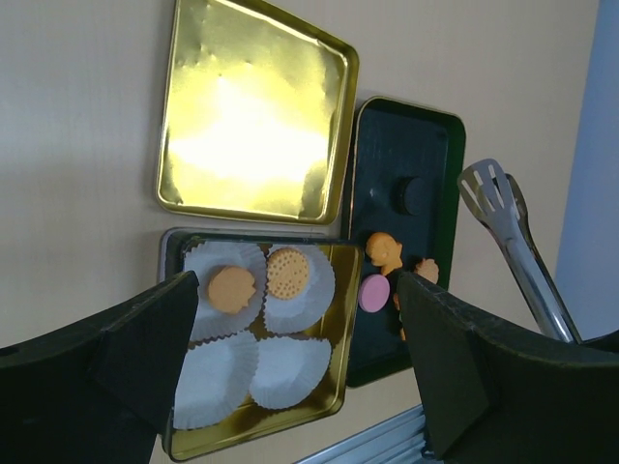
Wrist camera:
teleop check: sideways distance from claw to the tray at [252, 422] in millimeters? A rough figure will do. Don't use digits.

left forty-seven millimetres

Estimate the left/right move needed to align the gripper with the tan cookie at [288, 268]. In millimeters, please. A rough figure will do. Don't use digits.

left sixteen millimetres

can u tell if the paper cup at [218, 371] is left or right of gripper

left

Where does the pink cookie at [374, 290] sit, left or right, with respect to the gripper?

right

